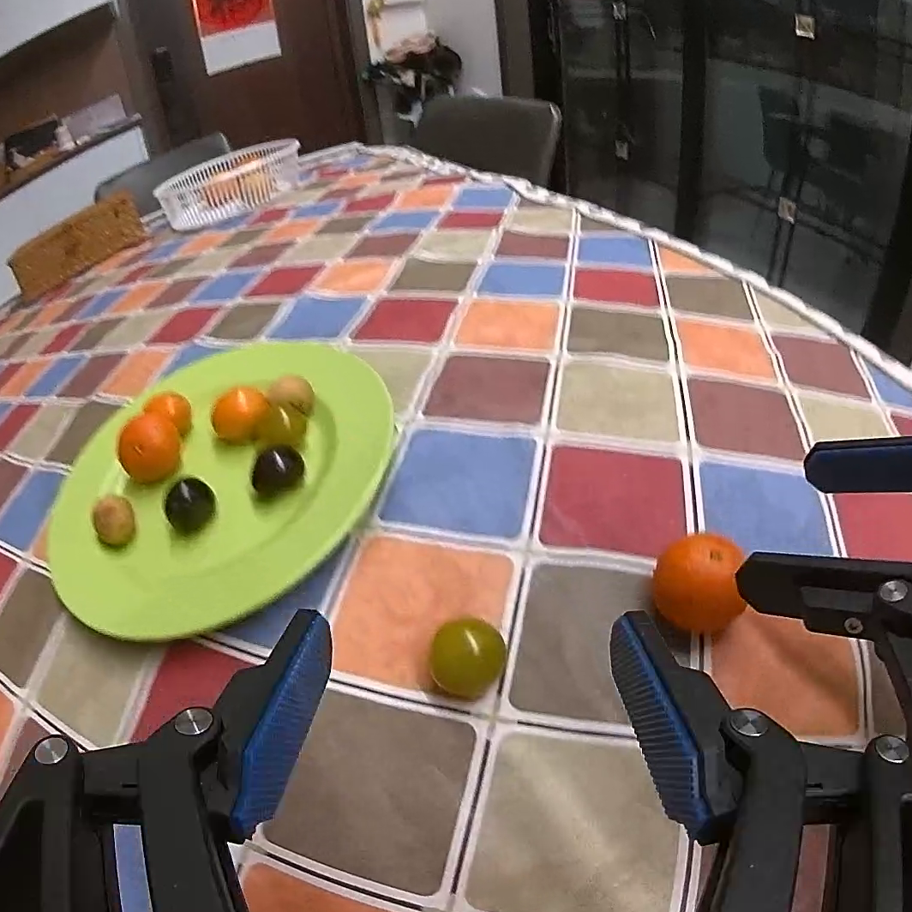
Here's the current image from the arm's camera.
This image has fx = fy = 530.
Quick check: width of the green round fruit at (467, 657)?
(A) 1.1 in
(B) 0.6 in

(A)

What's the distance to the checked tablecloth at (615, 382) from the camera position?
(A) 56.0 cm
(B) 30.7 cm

(B)

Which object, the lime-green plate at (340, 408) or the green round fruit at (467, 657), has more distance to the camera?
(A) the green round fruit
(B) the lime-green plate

(B)

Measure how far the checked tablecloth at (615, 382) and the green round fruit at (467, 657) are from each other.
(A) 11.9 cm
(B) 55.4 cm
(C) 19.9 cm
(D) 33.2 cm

(C)

